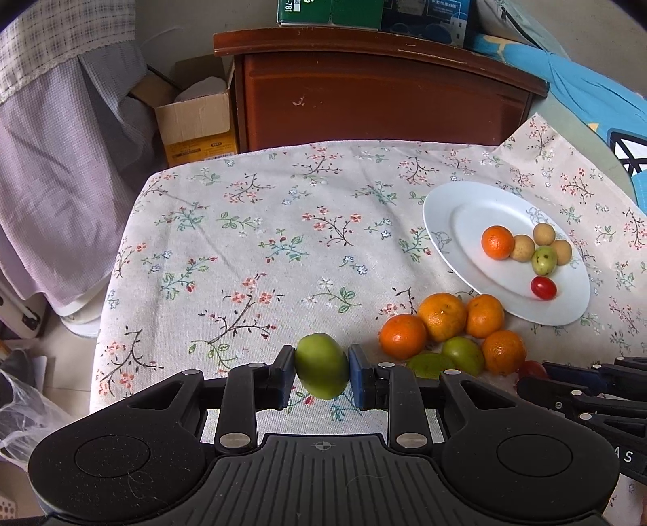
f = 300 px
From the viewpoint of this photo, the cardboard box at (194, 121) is 16 inches away.
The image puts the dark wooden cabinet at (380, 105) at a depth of 13 inches.
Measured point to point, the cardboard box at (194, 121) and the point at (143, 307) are 14 inches apart.
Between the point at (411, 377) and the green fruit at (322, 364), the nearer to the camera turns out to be the point at (411, 377).
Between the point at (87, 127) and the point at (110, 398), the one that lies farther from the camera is the point at (87, 127).
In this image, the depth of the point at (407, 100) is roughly 13 inches.
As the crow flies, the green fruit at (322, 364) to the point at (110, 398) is 6 inches.
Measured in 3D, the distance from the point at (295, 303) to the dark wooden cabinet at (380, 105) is 11 inches.
